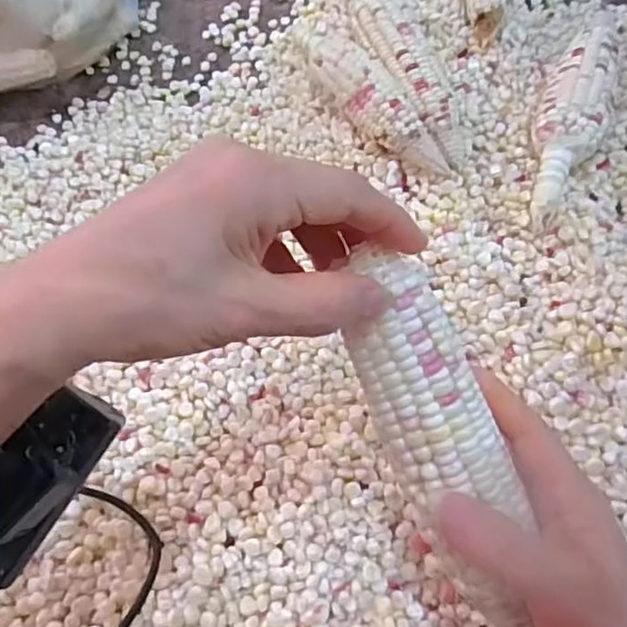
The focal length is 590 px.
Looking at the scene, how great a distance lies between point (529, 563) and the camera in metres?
0.20

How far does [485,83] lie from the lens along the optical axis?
496 millimetres

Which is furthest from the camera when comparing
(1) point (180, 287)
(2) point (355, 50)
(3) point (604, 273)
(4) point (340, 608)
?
(2) point (355, 50)

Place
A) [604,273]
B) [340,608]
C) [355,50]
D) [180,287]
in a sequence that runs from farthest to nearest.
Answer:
1. [355,50]
2. [604,273]
3. [340,608]
4. [180,287]

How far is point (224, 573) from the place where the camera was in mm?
347

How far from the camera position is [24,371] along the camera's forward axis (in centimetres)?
17.0

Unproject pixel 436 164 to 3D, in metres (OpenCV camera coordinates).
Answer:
(0.091, -0.110, 0.437)

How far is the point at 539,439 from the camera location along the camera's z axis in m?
0.23

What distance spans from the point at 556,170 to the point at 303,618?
0.34 meters

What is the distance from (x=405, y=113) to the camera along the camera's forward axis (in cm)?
43.1

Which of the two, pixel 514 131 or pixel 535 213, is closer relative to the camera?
pixel 535 213

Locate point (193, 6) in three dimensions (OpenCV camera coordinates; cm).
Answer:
(-12.2, -31.1, 59.5)

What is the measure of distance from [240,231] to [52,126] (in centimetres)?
45.3

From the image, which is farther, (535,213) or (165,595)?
(535,213)

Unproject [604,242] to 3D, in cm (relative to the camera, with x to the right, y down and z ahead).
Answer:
(20.5, -5.0, 41.9)

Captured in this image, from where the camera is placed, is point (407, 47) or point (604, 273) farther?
point (407, 47)

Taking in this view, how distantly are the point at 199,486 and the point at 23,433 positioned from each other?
184 mm

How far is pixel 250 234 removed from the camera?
0.566 feet

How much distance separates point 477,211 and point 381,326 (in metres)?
0.27

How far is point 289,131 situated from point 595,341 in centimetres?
28.4

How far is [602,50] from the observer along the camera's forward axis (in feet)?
1.51

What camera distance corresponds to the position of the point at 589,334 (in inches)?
15.29

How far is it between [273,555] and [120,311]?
234mm
